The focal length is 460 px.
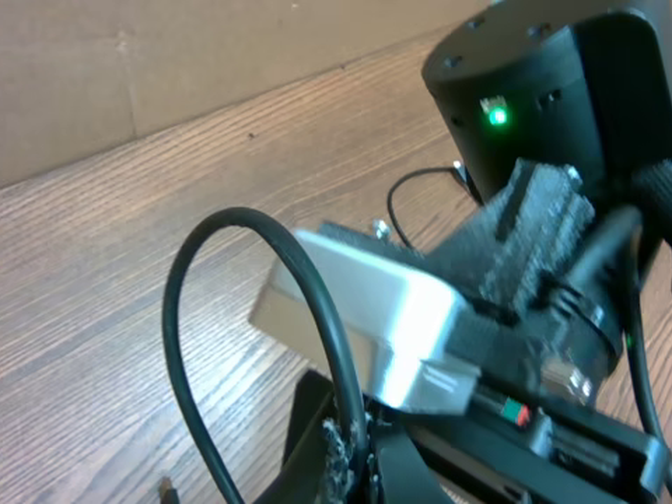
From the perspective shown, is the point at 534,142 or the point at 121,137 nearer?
the point at 534,142

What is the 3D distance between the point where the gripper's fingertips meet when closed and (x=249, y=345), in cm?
33.8

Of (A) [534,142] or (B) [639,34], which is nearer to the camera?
(B) [639,34]

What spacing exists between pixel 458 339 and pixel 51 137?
46.4cm

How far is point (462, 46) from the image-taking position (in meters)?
0.15

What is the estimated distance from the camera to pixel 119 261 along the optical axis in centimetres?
42.7

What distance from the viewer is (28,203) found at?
43.4 centimetres

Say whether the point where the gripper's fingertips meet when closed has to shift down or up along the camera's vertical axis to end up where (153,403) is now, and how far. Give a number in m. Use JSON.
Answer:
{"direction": "down", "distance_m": 0.089}

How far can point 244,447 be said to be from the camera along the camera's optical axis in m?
0.38

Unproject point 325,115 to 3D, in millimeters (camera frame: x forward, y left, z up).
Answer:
(586, 13, 175)

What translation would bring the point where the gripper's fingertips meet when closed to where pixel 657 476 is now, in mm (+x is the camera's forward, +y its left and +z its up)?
(6, -70, -19)

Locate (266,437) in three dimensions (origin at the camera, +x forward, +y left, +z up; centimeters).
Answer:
(38.3, 5.7, -15.5)

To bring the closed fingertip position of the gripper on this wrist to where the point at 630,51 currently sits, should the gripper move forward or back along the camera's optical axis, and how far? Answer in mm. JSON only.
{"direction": "forward", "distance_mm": 19}

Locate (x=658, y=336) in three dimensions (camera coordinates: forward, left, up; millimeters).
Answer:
(544, -406, -107)

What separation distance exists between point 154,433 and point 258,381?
0.09 m

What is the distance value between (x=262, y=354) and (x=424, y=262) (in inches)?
13.85

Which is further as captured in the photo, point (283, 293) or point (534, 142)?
point (534, 142)

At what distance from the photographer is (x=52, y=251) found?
0.42m

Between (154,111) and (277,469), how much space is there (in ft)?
1.22

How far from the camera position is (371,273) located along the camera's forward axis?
0.276 feet

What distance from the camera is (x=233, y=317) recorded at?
42.8cm

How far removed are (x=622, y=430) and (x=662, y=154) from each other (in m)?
0.08

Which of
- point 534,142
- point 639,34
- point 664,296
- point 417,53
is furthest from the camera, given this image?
point 417,53

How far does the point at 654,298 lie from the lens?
575 mm

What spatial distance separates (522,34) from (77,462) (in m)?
0.39

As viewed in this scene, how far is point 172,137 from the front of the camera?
0.51 meters

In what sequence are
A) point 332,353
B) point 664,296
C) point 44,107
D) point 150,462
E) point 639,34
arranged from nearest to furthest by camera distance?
point 332,353 < point 639,34 < point 150,462 < point 44,107 < point 664,296
